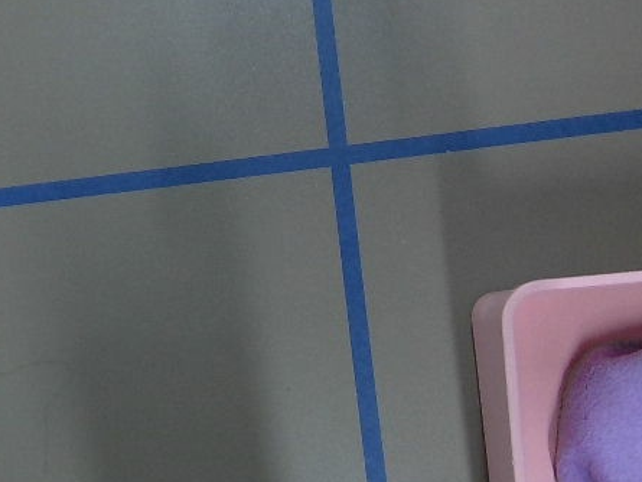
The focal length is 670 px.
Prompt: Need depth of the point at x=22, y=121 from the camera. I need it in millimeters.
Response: 353 millimeters.

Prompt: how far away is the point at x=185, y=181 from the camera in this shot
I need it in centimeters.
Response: 35.0 centimeters.

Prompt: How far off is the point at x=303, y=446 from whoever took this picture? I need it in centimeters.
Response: 34.5 centimeters.

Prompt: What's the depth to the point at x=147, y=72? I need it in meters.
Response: 0.353 meters.

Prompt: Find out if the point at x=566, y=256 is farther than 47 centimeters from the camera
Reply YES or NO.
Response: NO.

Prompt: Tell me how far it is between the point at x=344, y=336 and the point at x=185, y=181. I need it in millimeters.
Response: 117 millimeters.

